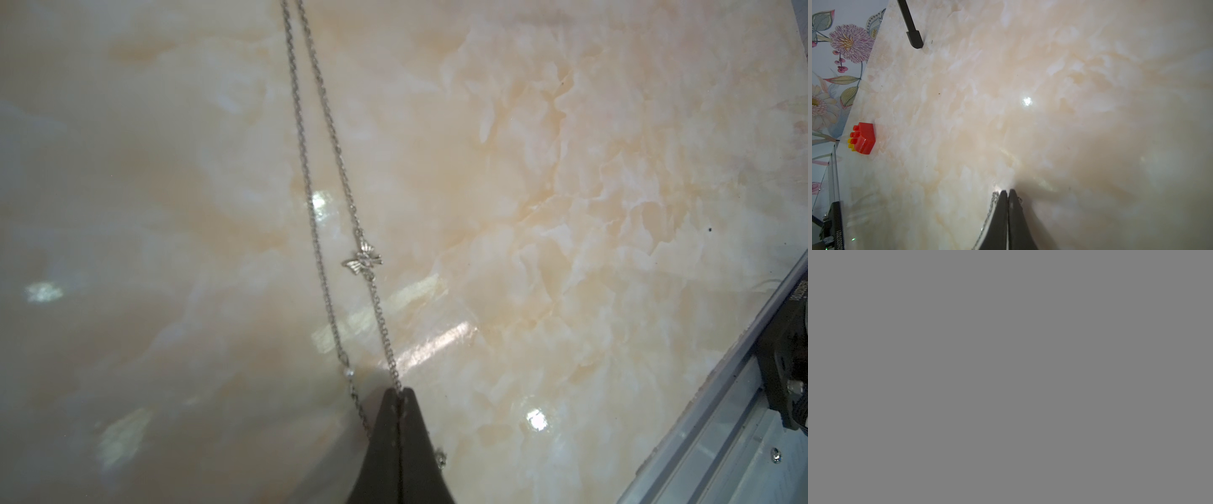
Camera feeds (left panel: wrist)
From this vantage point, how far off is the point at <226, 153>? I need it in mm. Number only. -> 84
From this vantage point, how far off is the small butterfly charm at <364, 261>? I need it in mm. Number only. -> 99
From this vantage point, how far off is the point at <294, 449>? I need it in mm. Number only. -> 86
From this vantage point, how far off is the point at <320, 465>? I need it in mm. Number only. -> 88
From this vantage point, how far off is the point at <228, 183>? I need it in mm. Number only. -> 84
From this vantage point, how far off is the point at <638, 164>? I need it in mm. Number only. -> 175
